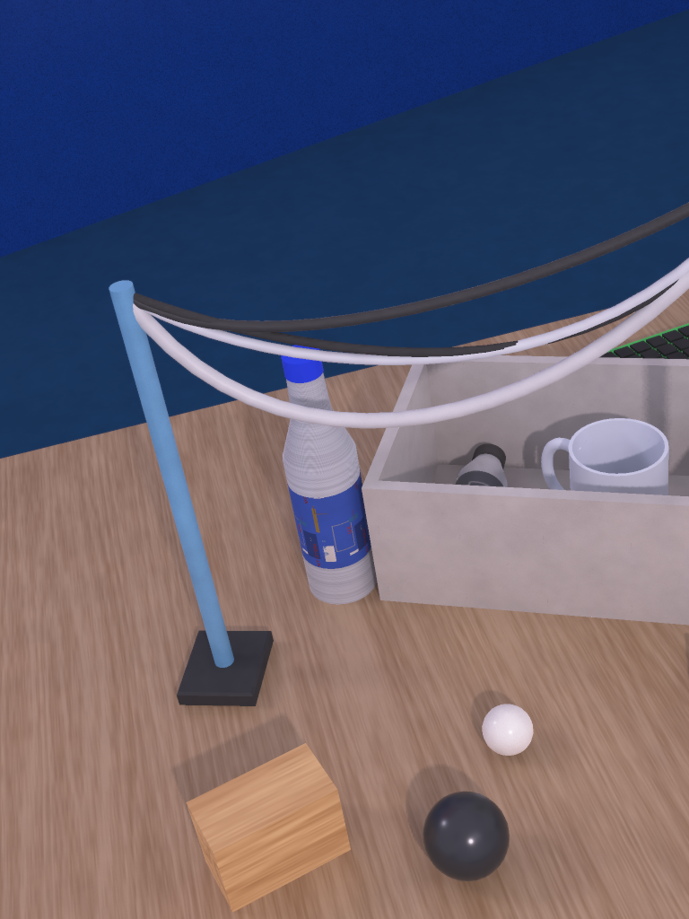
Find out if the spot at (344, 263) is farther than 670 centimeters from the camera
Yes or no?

no

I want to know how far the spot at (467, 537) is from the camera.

99.5 centimeters

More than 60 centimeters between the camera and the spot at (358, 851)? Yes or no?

yes

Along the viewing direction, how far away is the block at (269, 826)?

81.2 centimeters

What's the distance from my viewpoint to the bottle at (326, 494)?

99.7 centimeters

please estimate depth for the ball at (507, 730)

88.8 centimeters

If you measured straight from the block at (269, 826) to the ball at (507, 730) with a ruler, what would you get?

18.6 centimeters

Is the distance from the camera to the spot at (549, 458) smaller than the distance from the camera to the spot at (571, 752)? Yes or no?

no

